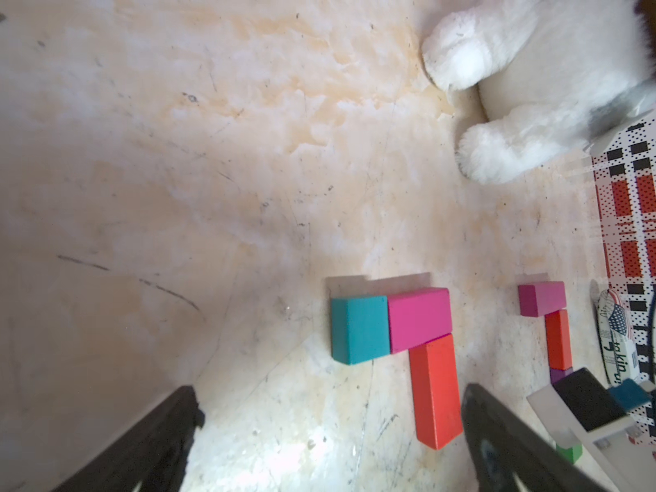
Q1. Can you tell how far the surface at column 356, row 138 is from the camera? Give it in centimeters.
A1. 17.0

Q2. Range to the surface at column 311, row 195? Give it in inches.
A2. 5.8

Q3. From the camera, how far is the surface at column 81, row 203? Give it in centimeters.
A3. 9.3

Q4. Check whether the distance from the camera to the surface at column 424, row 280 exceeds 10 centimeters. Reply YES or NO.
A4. YES

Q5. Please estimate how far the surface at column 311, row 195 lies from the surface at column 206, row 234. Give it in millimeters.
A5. 56

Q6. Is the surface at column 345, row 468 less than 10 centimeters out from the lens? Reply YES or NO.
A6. NO

